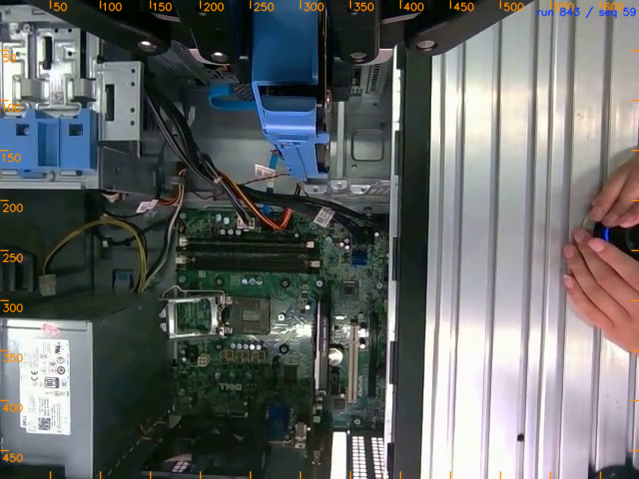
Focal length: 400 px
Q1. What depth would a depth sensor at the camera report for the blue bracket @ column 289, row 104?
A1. approximately 12.2 cm

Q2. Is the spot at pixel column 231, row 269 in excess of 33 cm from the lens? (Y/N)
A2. Y

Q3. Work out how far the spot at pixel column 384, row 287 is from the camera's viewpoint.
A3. approximately 43.8 cm

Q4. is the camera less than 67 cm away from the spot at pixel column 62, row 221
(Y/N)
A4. Y

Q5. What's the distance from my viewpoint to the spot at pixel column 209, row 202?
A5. approximately 45.4 cm

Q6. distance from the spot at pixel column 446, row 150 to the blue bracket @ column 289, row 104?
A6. approximately 36.4 cm

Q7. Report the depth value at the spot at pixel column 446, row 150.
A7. approximately 44.8 cm

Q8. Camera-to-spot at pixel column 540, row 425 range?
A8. approximately 45.2 cm

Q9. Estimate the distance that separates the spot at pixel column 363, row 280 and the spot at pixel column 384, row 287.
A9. approximately 2.4 cm

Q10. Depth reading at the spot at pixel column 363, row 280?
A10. approximately 43.9 cm

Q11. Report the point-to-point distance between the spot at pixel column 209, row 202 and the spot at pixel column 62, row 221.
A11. approximately 15.0 cm

